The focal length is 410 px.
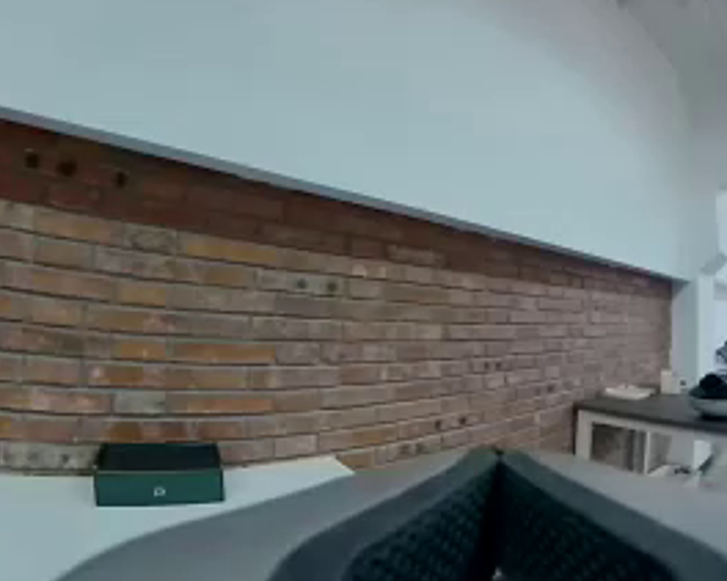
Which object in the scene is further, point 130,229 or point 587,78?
point 587,78

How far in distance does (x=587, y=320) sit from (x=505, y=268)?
65.5 centimetres

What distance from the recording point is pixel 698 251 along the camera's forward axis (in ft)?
7.293

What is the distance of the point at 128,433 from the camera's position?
909 mm

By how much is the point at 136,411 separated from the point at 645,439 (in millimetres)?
2412

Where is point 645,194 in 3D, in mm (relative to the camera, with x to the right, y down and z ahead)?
(1537, -525, 1898)

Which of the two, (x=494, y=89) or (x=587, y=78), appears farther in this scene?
(x=587, y=78)

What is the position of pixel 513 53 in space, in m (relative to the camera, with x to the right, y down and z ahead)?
(0.526, -0.903, 1.349)

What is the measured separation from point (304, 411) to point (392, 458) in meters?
0.323

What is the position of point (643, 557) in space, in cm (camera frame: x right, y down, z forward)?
(4.6, 5.0, 5.7)

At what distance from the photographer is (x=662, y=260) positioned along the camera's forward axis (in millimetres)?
1988

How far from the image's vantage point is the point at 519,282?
154.0 centimetres

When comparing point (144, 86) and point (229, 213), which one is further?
point (229, 213)

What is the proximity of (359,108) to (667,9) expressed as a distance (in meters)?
2.460

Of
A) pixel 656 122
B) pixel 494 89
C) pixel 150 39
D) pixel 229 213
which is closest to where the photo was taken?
pixel 150 39

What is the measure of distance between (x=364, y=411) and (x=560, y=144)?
1.255 metres

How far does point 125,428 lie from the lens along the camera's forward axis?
90.7 cm

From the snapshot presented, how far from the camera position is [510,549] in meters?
0.098

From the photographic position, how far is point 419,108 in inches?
44.61

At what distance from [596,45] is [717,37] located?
1385mm

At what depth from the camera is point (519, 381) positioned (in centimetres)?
152.9

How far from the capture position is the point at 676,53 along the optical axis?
7.237 ft

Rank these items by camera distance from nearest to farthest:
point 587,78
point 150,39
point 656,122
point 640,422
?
point 150,39 < point 640,422 < point 587,78 < point 656,122
